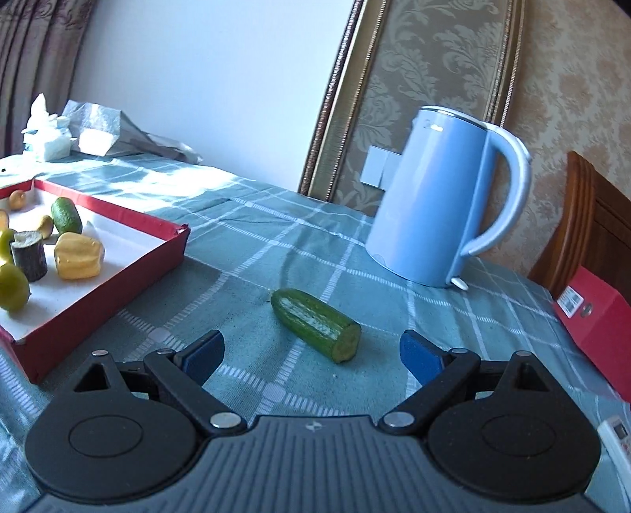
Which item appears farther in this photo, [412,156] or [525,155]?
[412,156]

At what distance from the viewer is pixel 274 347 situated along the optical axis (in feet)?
0.676

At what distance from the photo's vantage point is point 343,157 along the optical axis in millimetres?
647

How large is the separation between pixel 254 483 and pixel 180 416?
23 millimetres

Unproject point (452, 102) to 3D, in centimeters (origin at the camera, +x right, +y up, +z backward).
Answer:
(31.4, 36.2, -54.4)

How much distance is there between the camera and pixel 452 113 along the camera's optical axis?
30.9 centimetres

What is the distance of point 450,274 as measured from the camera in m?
0.370

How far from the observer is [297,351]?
0.689 ft

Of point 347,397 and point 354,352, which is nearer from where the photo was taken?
point 347,397

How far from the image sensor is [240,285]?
0.261 metres

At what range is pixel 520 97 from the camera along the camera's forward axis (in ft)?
1.706

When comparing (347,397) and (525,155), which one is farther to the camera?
(525,155)

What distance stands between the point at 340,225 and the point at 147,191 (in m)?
0.333

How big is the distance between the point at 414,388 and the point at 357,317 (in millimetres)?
88

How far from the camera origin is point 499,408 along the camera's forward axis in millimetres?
53

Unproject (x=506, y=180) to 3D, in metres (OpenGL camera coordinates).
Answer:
(0.486, 0.206, -0.608)

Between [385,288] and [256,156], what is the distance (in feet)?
1.753

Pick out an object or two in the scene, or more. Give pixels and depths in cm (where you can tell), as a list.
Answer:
- white remote (615, 434)
- tray (118, 261): 23.3 cm
- blue kettle (442, 197): 34.1 cm
- red box (600, 332)
